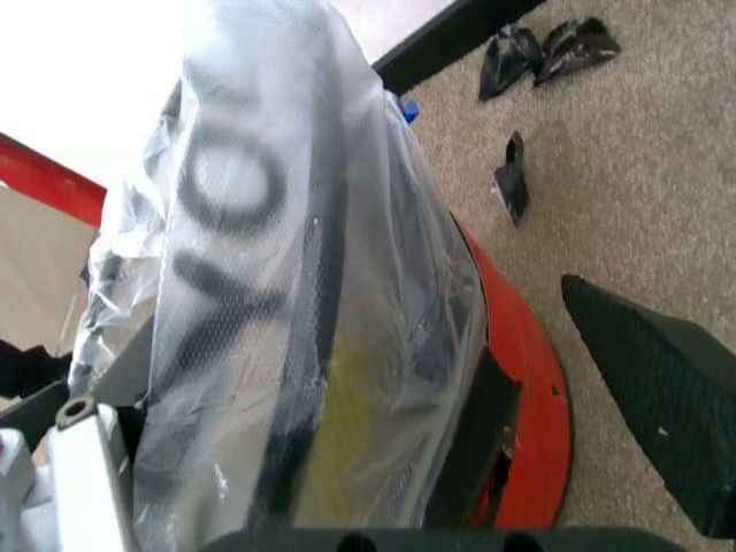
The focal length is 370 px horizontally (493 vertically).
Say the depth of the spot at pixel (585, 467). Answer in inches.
Close to 10.1 in.
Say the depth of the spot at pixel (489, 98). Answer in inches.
Close to 15.6 in.
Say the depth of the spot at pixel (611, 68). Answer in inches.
Close to 12.4 in.
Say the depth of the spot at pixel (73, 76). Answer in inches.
Close to 22.2 in.
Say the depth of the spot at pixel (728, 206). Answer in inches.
Close to 9.6 in.
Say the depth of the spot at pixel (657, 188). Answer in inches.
Close to 10.7 in.
